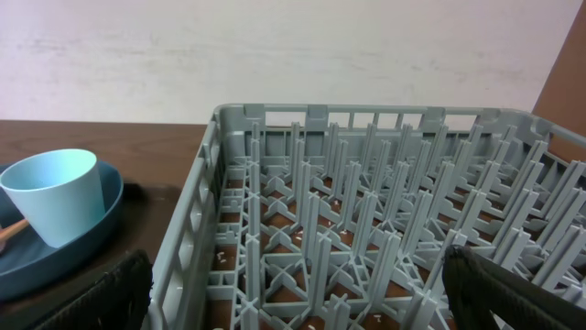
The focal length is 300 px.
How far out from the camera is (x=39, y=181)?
0.30 metres

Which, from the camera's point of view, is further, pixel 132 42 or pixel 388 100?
pixel 388 100

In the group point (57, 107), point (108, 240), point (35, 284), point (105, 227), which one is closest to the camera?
point (35, 284)

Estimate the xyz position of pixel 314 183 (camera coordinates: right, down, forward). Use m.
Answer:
(0.035, 0.029, 0.434)

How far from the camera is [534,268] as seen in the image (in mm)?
305

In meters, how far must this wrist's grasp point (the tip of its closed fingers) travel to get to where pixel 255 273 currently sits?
0.15

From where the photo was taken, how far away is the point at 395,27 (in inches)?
21.41

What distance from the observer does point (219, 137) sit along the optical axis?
1.316 feet

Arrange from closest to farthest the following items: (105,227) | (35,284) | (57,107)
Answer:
(35,284) < (105,227) < (57,107)

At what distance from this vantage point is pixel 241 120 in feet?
1.43

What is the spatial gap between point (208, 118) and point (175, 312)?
473 mm

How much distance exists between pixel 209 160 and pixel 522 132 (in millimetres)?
478

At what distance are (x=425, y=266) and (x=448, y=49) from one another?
45.2cm

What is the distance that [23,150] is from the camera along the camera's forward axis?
485 millimetres

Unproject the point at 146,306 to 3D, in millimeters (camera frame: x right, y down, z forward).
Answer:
(-45, 45, 93)

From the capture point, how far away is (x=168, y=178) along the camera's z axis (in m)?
0.44

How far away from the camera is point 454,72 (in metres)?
0.59

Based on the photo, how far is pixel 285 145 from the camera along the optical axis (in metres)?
0.45

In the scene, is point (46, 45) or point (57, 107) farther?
point (57, 107)

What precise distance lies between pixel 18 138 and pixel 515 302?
701 mm

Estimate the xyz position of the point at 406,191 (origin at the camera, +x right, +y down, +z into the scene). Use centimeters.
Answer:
(16.4, 3.9, 41.6)

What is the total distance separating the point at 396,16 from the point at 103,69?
55.2 centimetres

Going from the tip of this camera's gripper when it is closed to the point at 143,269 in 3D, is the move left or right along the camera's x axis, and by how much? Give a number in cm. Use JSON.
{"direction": "left", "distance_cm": 4.5}

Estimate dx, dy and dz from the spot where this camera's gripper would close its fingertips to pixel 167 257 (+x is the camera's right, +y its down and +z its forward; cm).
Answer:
(-7.7, 2.3, 9.0)

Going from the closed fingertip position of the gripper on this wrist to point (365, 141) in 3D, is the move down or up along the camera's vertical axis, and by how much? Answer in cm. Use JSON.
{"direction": "up", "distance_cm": 6.6}

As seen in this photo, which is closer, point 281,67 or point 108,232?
point 108,232
